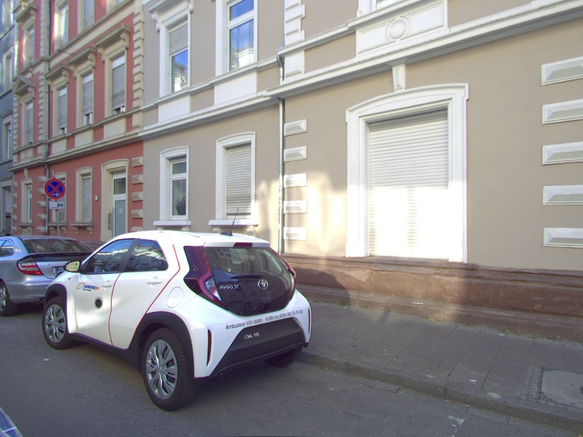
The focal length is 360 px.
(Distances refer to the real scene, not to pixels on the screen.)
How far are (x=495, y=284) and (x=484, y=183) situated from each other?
1420 millimetres

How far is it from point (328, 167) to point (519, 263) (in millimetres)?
3393

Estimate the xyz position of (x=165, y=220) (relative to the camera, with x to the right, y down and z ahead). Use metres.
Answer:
(-3.67, 0.06, 10.41)

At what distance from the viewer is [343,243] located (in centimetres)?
680

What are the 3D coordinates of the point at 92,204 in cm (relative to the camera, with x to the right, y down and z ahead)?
(-726, -51, 1284)

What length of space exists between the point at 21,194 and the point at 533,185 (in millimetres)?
19787

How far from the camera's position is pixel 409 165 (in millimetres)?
6422

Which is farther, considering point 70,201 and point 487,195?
point 70,201

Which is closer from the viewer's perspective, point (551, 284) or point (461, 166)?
point (551, 284)

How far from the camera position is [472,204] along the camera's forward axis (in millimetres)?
5608

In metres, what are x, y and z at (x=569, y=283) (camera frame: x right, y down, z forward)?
(3.50, 0.80, 4.84)

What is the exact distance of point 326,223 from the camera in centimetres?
702

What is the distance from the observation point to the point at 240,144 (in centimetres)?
880

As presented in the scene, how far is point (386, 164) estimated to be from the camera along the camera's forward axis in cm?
666

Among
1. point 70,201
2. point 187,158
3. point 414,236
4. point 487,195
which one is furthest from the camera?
point 70,201

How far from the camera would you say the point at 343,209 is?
6811 millimetres

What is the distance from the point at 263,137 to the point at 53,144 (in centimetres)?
1165

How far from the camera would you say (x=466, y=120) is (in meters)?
5.65

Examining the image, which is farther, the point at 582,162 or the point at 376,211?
the point at 376,211

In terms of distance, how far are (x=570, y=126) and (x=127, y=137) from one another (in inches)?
427

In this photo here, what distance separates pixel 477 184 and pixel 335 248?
2.57m

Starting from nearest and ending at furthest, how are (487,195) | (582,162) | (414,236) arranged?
(582,162) < (487,195) < (414,236)

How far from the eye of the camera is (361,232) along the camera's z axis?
6634 millimetres
